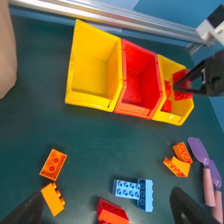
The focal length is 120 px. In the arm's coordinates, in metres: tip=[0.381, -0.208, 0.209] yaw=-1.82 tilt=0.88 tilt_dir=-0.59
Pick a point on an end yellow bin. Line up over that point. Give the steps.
End yellow bin: at (175, 116)
Where the gripper would land: (67, 180)
Error right in the image ~ 0.298 m
Error up in the image ~ 0.163 m
Image right, in the arm's axes = (cos(yaw), sin(yaw)) = (cos(-1.82), sin(-1.82)) = (-0.247, -0.969)
Image up, in the arm's axes = (-sin(yaw), cos(yaw)) = (0.969, -0.247)
Move = error right * image right + error up * image up = 0.298 * (-0.247, -0.969) + 0.163 * (0.969, -0.247) = (0.084, -0.329) m
Target = tip + move = (0.381, -0.208) + (0.084, -0.329) = (0.465, -0.537) m
Distance to move = sqrt(0.084**2 + (-0.329)**2) = 0.340 m
Lined up already (within 0.02 m)? 0.340 >= 0.02, so no
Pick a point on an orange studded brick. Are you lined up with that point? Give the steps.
Orange studded brick: at (53, 198)
Where the gripper would land: (67, 180)
Error right in the image ~ -0.026 m
Error up in the image ~ -0.025 m
Image right, in the arm's axes = (cos(yaw), sin(yaw)) = (cos(-1.82), sin(-1.82)) = (-0.247, -0.969)
Image up, in the arm's axes = (-sin(yaw), cos(yaw)) = (0.969, -0.247)
Move = error right * image right + error up * image up = -0.026 * (-0.247, -0.969) + (-0.025) * (0.969, -0.247) = (-0.018, 0.031) m
Target = tip + move = (0.381, -0.208) + (-0.018, 0.031) = (0.363, -0.177) m
Distance to move = sqrt((-0.018)**2 + 0.031**2) = 0.036 m
Lined up (within 0.02 m)? 0.036 >= 0.02, so no
